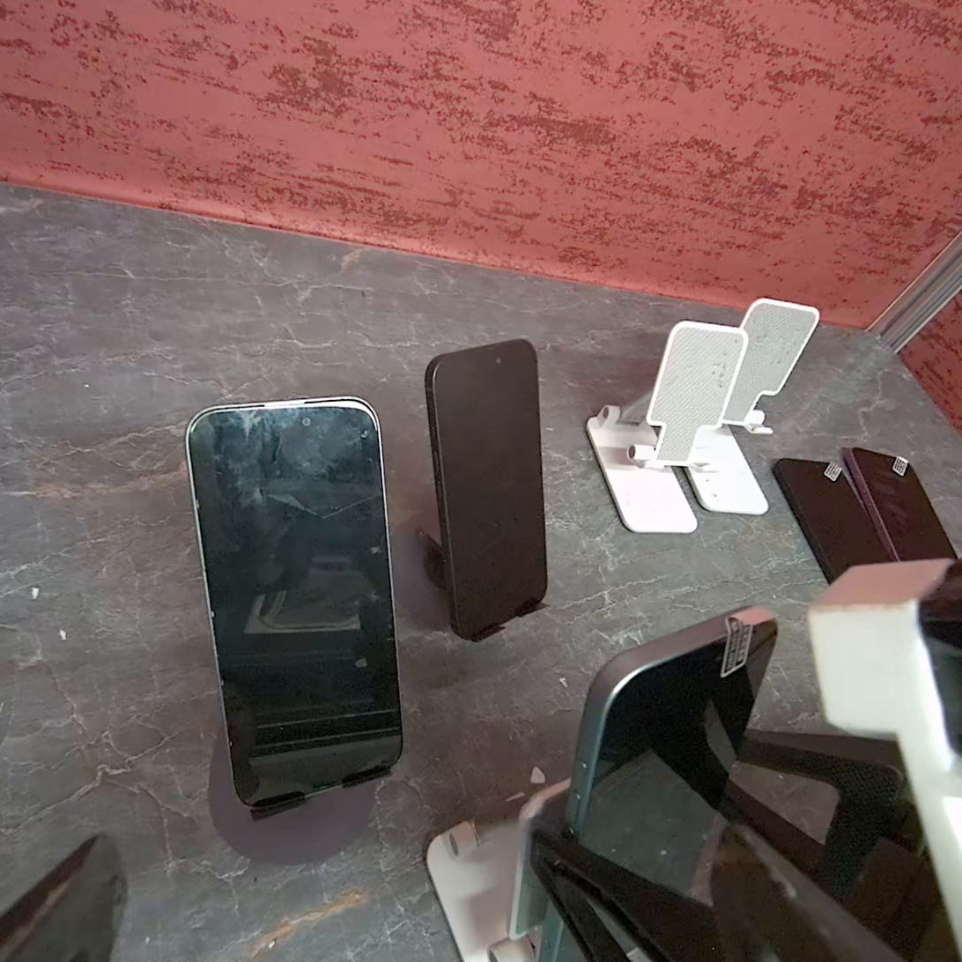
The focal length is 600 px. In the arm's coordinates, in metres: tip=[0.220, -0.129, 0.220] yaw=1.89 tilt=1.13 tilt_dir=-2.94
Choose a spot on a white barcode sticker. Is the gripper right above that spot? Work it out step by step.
White barcode sticker: at (737, 632)
Spot straight below the gripper: (295, 959)
Offset right in the picture ≈ 0.103 m
Offset up in the picture ≈ 0.063 m
Picture right, in the arm's axes = (cos(yaw), sin(yaw)) = (cos(1.89), sin(1.89)) = (-0.314, 0.949)
Picture up, in the arm's axes = (-sin(yaw), cos(yaw)) = (-0.949, -0.314)
Move = offset right * picture right + offset up * picture up = 0.103 * (-0.314, 0.949) + 0.063 * (-0.949, -0.314) = (-0.092, 0.078) m
New position = tip + move = (0.220, -0.129) + (-0.092, 0.078) = (0.128, -0.051) m
Distance to move = sqrt((-0.092)^2 + 0.078^2) = 0.121 m
Lined up (within 0.02 m)? 0.121 >= 0.02, so no
